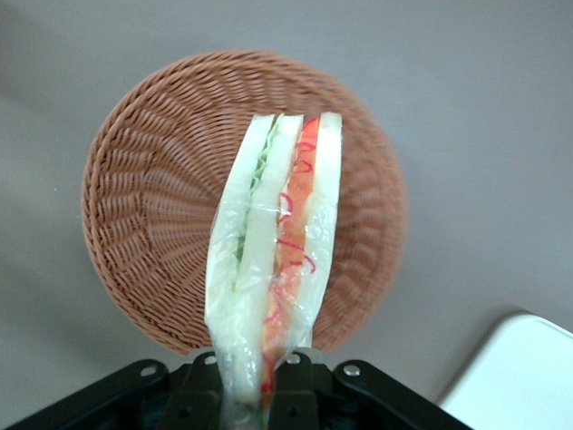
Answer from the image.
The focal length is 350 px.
1. What margin of depth does pixel 113,317 have over pixel 309,346? (Unit: cm)
28cm
2. Please report how much more distance separates the camera from pixel 110,15 than from pixel 108,416. (Unit: cm)
25cm
3. Please identify which of pixel 209,323 and pixel 66,107 is nearest the camera.
pixel 209,323
4. Between pixel 108,416 and pixel 163,144, how far is it? (Unit: cm)
29cm
5. Checking: how far is pixel 163,144 from my camera right now? (Unit: cm)
35cm
6. Pixel 209,323 to pixel 110,15, how far? (Unit: cm)
35cm
7. Calculate the distance from pixel 66,107 to pixel 309,346. (Unit: cm)
37cm
